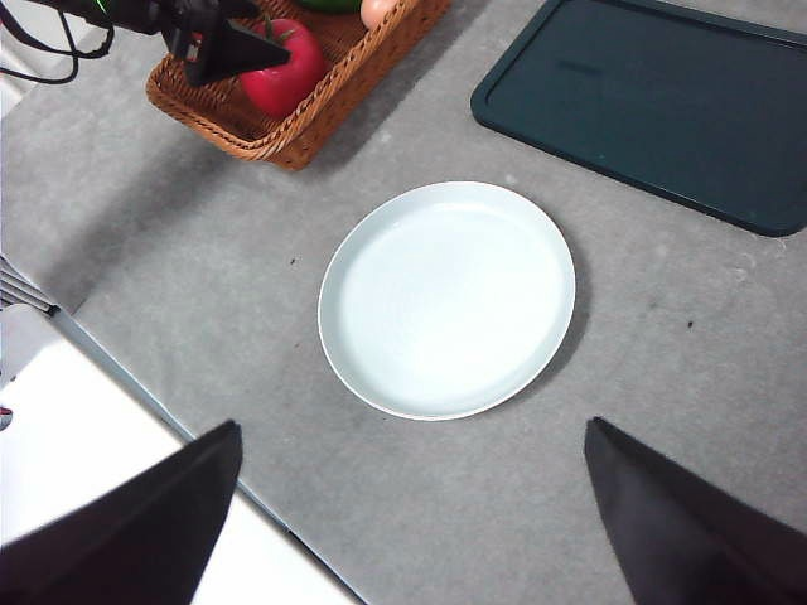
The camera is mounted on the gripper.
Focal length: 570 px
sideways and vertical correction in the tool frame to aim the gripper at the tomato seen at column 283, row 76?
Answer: 4.3 in to the left / 2.9 in up.
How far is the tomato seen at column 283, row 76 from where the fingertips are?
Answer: Around 16.8 in.
